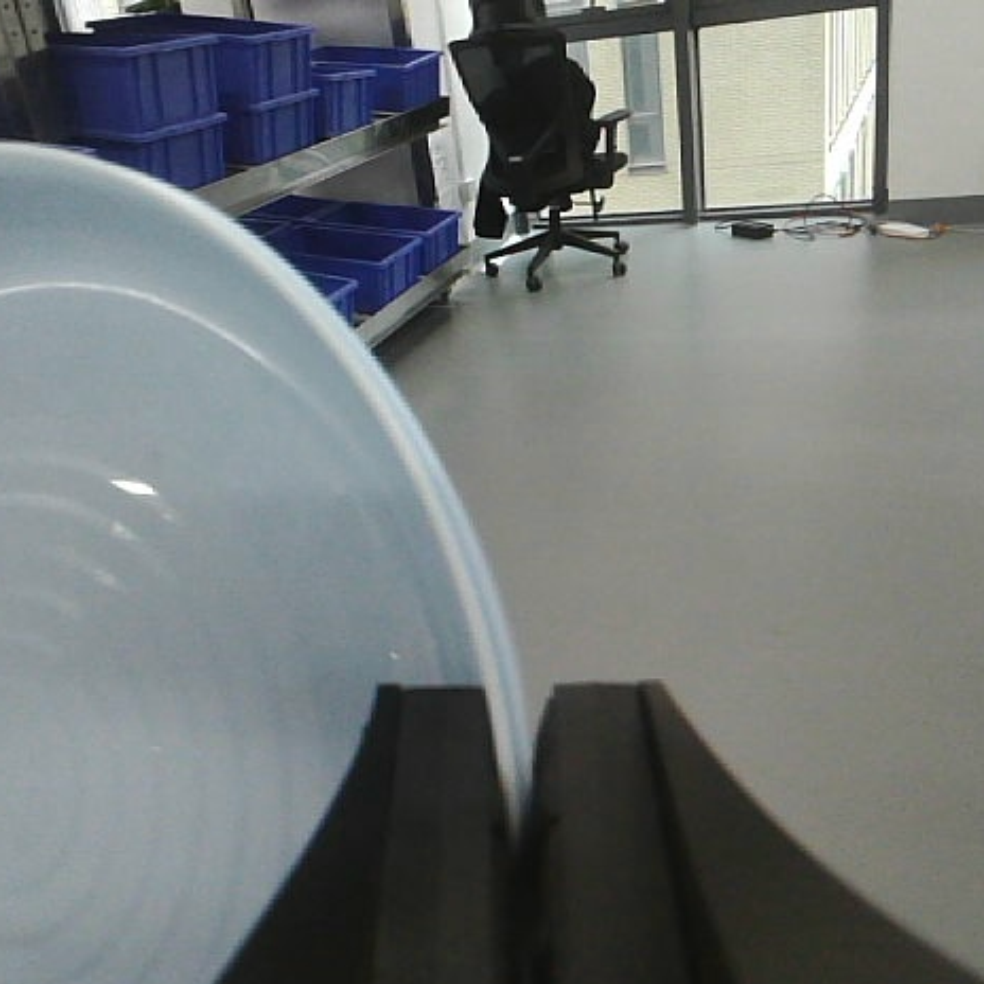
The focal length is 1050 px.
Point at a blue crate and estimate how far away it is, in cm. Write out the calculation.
Position in the image: (272, 128)
Edges: (265, 103), (278, 155)
Size in pixels = √((278 − 265)² + (155 − 103)²) = 54 px
Actual size ≈ 12.9 cm
Depth = focal length × actual size / size in pixels = 1050 × 12.9 / 54 = 250.8 cm
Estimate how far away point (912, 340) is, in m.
3.007
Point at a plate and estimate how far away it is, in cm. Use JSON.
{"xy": [149, 520], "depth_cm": 19.3}
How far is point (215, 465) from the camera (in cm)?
19.2
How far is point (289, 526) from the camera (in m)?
0.184
